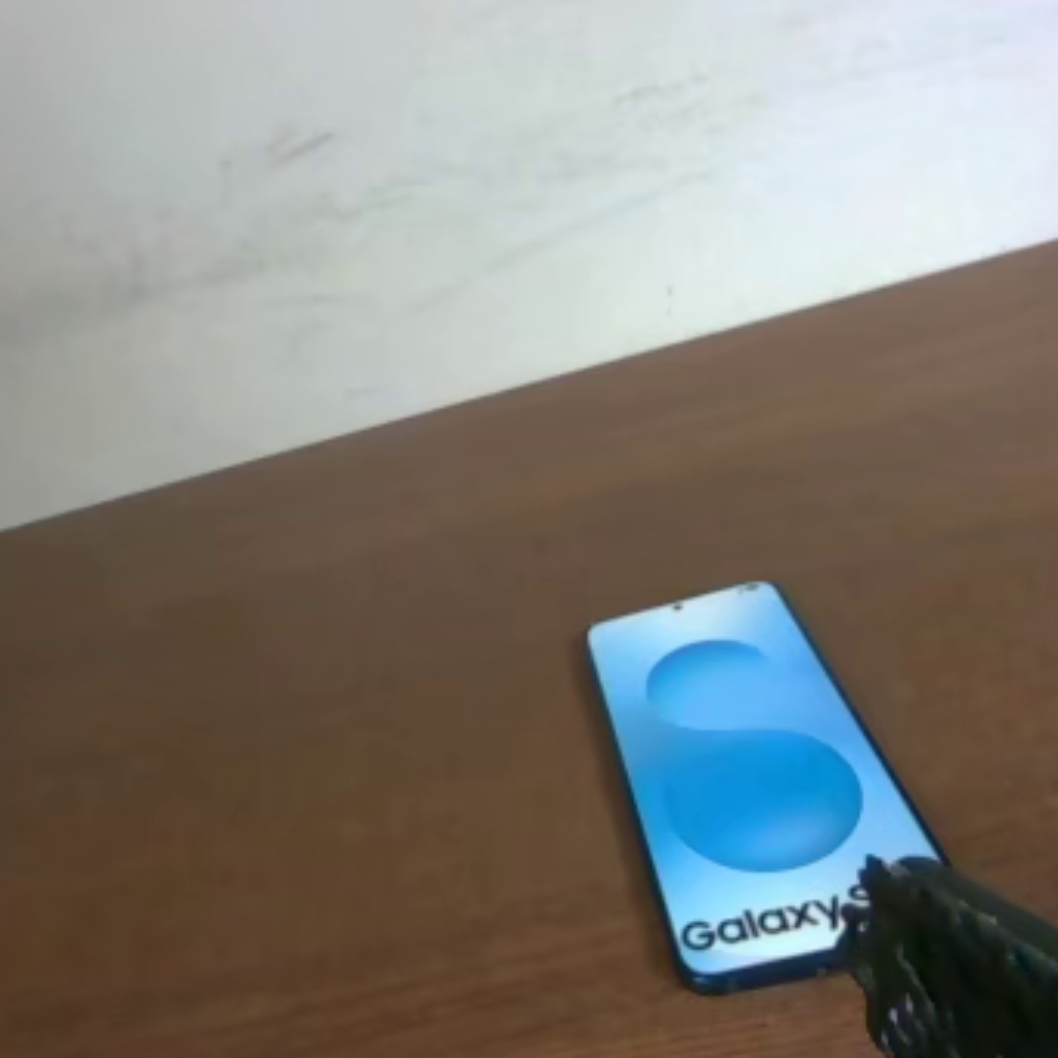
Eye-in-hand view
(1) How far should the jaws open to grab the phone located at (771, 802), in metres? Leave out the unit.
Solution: 0.073
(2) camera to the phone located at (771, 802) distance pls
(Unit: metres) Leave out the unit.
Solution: 0.294
